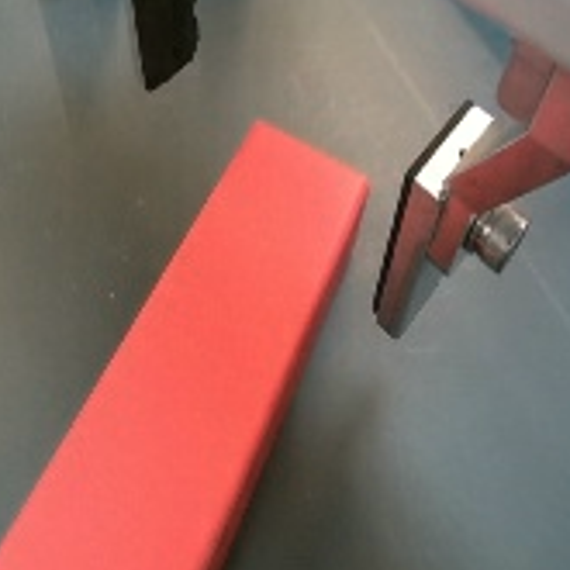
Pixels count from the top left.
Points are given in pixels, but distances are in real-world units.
(1) The spot at 468,399 and the spot at 298,115: distance? No need to be exact. Tell me briefly.
Solution: Close to 10 cm.
(2) Please tell me the depth of the spot at 160,133 as seen from the camera. No need to be exact. Tell me briefly.
Solution: Depth: 20 cm.
(3) What depth would a depth sensor at the camera report for the spot at 298,115? No need to be exact. Tell me briefly.
Solution: 21 cm, roughly.
(4) Which is farther from the spot the photo was taken from, the spot at 357,115 or the spot at 468,399? Tell me briefly.
Solution: The farther one is the spot at 357,115.
(5) For this image, is the camera closer to the spot at 240,526 or not, when compared with the spot at 457,36? Answer yes or no.
Solution: Yes.
(6) Using depth, how far is the spot at 357,115 from the spot at 157,57? No need to be exact. Tell me briefly.
Solution: Approximately 9 cm.
(7) what depth is the spot at 157,57 at
No need to be exact. Tell me briefly.
Solution: Somewhere near 15 cm.
